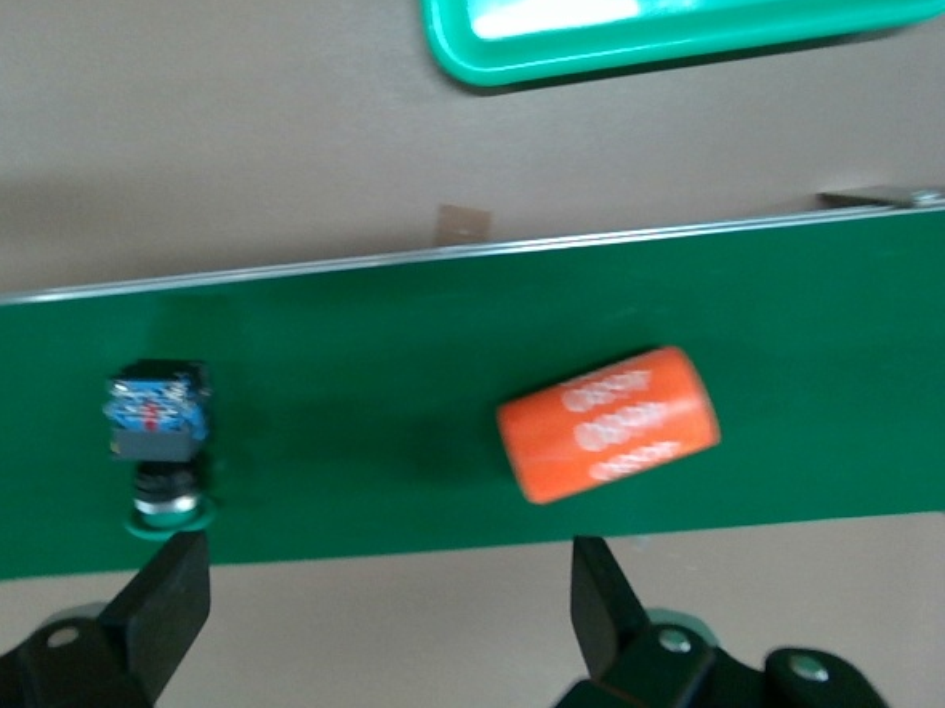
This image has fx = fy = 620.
Input: Sideways move to line up with the orange cylinder, please. Use meters.
Output: 0.083 to the right
Input: Please report the up or down distance, in the wrist camera image, between the gripper's pointing line and the orange cylinder. Use meters.
Output: 0.008 up
Input: Report the distance the orange cylinder lies ahead of the fingertips along the gripper's heading. Use meters.
Output: 0.093
